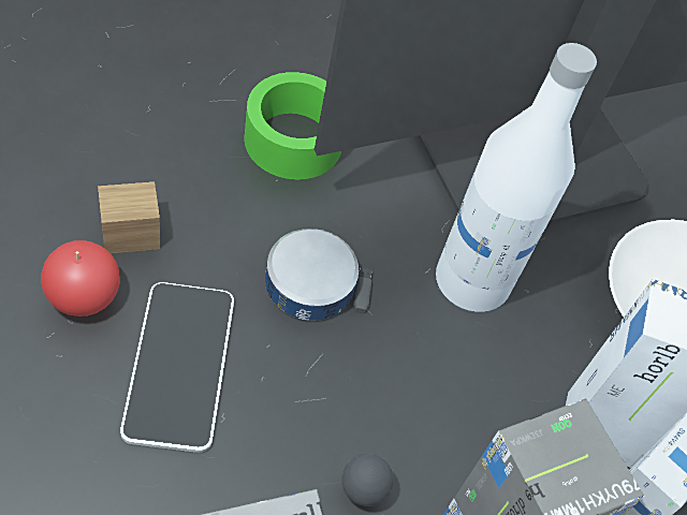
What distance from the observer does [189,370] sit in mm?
866

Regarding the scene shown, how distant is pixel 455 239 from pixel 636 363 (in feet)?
0.698

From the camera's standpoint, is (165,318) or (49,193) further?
(49,193)

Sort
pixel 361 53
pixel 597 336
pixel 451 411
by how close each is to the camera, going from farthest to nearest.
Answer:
pixel 597 336 → pixel 451 411 → pixel 361 53

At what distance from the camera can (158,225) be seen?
0.910 metres

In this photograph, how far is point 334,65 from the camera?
0.825 meters

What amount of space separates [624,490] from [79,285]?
47.0 cm

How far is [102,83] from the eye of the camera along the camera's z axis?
41.17 inches

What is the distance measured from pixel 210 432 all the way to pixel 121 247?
204 millimetres

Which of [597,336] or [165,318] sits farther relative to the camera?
[597,336]

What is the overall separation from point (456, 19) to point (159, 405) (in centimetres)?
41.1

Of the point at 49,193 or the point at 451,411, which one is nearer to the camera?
the point at 451,411

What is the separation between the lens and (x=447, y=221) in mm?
1009

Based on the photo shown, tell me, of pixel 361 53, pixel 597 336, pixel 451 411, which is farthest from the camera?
pixel 597 336

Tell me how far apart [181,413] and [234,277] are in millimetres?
151

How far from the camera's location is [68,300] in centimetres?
84.8

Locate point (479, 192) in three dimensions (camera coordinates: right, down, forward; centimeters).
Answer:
(11.5, -5.5, 83.8)

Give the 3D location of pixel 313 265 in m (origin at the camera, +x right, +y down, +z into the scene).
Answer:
(-0.027, 0.007, 0.913)

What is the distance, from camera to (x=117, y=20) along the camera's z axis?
3.607ft

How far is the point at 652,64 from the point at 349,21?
37.2cm

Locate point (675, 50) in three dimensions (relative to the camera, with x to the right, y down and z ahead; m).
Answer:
(0.332, -0.207, 0.994)

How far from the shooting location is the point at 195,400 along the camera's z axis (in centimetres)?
85.1

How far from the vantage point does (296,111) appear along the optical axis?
3.468ft
